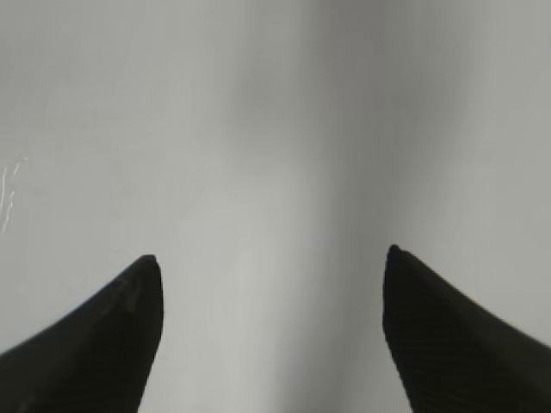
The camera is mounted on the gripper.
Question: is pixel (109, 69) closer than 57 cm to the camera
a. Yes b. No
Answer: a.

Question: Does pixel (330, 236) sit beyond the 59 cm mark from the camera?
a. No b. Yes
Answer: a.

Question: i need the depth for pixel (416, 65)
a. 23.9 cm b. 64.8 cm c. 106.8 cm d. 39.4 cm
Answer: a.

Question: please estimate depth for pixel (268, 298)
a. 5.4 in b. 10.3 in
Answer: b.

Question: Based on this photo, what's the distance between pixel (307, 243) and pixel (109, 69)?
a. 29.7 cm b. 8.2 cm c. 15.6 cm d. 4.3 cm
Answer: c.

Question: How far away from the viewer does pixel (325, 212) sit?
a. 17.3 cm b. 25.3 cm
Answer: b.

